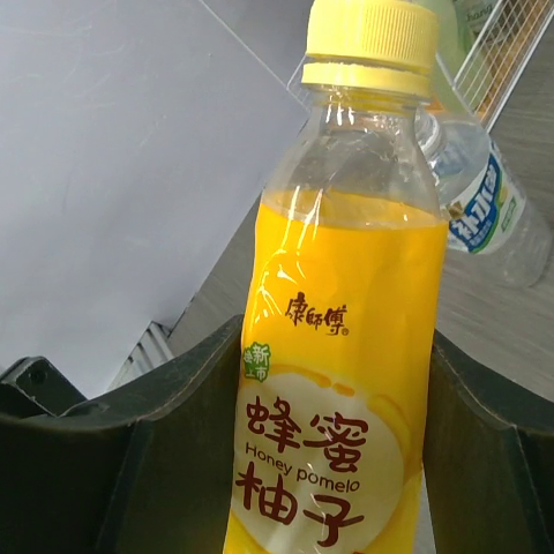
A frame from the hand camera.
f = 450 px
1. Which side should I shove the yellow cap at (388, 34) from, right or left, so it slides out of the frame across the closer side edge?
Left
2. Viewed upside down, would the yellow-orange bottle at (339, 323) look higher in the photo than the yellow cap at (388, 34)?
Yes
